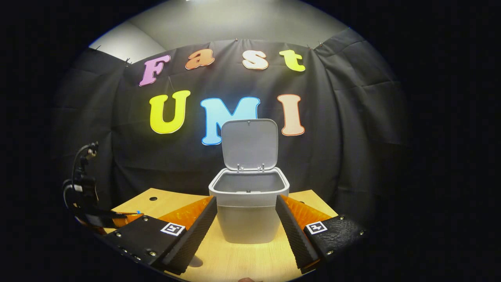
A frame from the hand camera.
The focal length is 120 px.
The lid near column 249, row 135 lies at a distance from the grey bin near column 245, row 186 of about 22.2 centimeters.
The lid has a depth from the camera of 43.1 centimeters.
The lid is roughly 20.1 centimeters across.
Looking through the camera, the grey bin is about 45.9 centimeters away.
